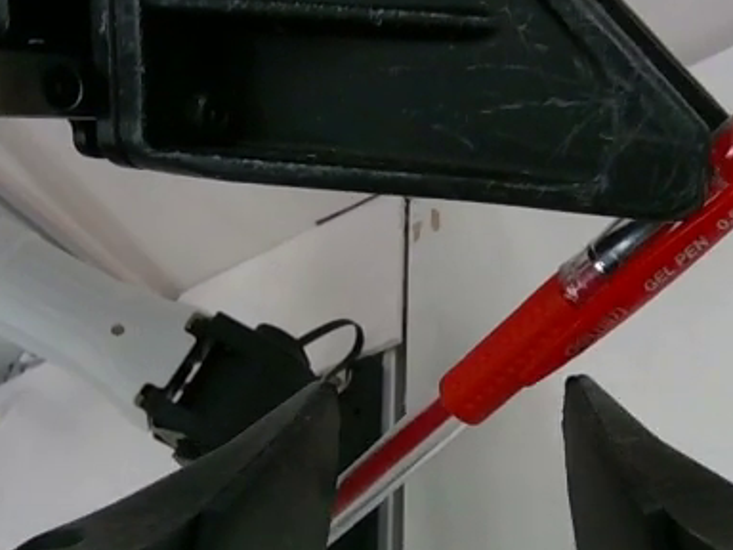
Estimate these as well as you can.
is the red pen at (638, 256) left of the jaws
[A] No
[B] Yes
[A] No
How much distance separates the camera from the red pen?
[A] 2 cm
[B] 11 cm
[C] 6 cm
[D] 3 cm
[B] 11 cm
